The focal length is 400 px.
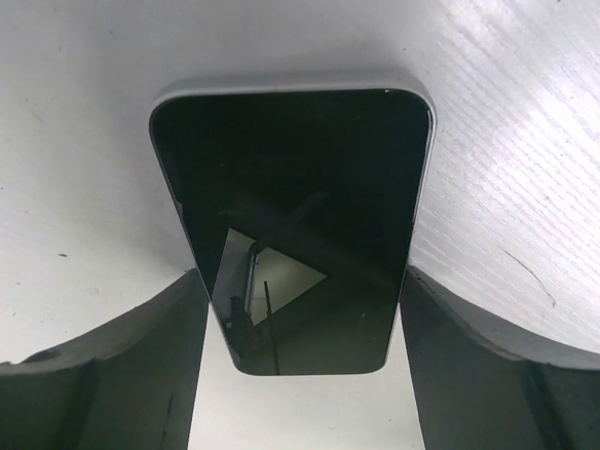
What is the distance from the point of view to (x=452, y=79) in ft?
0.313

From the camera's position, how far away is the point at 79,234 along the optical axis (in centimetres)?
13.7

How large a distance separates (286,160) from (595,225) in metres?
0.103

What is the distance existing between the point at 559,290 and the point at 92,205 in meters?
0.170

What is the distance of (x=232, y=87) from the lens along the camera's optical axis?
0.094 meters

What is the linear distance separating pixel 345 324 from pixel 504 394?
8.7 cm

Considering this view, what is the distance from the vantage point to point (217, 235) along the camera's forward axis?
0.122 metres

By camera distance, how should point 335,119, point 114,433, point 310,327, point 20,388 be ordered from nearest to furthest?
point 20,388, point 114,433, point 335,119, point 310,327

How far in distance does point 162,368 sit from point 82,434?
0.033 meters

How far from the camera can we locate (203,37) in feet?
0.299

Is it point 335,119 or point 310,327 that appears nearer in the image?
point 335,119

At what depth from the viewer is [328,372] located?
7.11 inches

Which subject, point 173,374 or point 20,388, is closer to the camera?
point 20,388

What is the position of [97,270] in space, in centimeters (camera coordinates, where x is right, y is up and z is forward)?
(-7.6, -1.7, 15.0)

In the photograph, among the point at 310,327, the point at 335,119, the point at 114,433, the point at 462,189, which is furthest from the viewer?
the point at 310,327

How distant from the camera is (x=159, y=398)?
9.7cm

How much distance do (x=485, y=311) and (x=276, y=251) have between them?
0.203 ft

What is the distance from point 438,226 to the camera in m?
0.129

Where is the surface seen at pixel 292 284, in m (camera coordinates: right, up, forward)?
(-0.003, -0.020, 0.138)

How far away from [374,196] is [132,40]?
0.233 feet

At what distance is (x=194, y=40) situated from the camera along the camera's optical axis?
0.092 m

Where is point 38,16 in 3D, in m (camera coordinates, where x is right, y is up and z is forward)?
(-0.058, 0.046, 0.090)

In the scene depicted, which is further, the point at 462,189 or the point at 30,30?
the point at 462,189
